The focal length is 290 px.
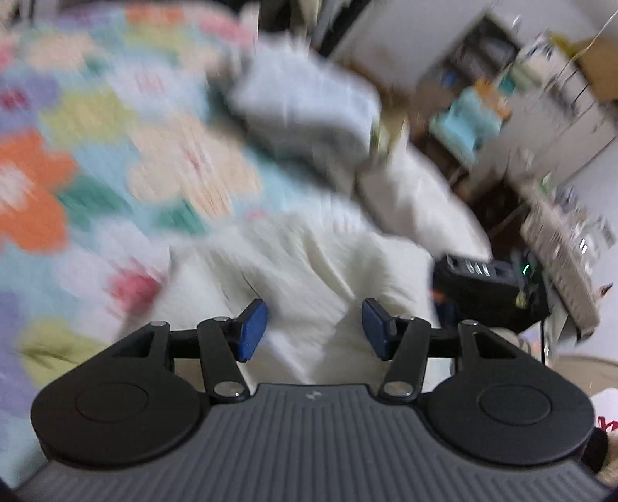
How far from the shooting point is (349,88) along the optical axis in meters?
0.381

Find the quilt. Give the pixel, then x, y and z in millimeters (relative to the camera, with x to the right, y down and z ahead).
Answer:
(77, 162), at (-257, -94, 220)

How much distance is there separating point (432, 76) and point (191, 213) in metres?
2.755

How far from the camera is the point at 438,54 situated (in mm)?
2033

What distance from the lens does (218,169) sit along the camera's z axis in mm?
326

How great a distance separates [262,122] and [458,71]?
8.499ft

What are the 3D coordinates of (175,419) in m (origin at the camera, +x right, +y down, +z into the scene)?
(-0.030, 0.036, 0.048)

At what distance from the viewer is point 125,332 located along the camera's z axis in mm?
183

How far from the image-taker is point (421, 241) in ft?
1.295

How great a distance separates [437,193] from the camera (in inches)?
16.83

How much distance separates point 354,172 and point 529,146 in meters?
2.473

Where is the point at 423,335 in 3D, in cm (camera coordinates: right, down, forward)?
(3.7, 2.9, 9.1)

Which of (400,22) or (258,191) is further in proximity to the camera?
(400,22)

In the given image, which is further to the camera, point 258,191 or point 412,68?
point 412,68

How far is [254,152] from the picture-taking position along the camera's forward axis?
377 millimetres

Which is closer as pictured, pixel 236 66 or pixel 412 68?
pixel 236 66

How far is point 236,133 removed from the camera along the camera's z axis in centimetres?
37.9

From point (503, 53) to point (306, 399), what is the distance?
2908mm

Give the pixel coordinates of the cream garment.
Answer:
[309,278]
